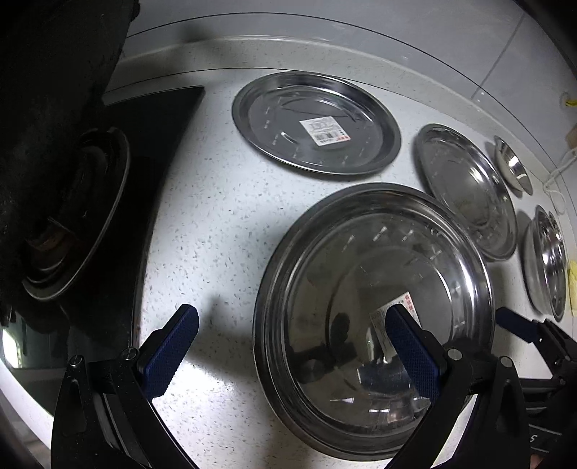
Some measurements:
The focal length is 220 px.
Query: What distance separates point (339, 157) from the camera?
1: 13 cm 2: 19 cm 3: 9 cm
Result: 2
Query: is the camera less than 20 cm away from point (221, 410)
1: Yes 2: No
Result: 1
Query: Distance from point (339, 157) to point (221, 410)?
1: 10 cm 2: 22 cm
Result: 2
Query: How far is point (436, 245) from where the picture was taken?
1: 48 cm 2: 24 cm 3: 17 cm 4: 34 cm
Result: 3
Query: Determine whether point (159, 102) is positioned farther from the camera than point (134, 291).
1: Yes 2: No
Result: 1
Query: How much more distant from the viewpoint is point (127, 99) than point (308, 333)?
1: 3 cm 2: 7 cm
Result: 2
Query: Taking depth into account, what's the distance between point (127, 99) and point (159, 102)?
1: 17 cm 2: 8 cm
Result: 2
